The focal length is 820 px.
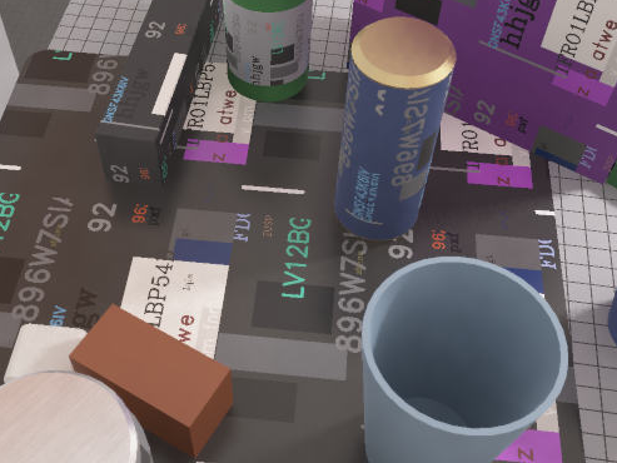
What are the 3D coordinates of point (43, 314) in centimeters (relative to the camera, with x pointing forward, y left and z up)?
(46.6, 15.4, -4.8)

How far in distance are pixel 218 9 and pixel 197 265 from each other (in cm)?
22.7

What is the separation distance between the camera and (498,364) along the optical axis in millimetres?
391

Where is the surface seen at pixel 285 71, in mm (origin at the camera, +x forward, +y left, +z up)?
(561, 16, 109)

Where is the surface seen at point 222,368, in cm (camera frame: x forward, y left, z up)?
(40.7, 4.3, -6.9)

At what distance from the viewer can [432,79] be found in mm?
406

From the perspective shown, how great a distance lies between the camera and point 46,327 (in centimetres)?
44.3

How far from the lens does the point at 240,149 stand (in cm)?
55.0

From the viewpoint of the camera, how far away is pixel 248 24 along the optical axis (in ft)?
1.731

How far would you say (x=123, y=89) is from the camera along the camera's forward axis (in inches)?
20.38

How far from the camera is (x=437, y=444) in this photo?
0.330 meters

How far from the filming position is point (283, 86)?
1.873ft

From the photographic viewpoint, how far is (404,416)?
0.323 meters
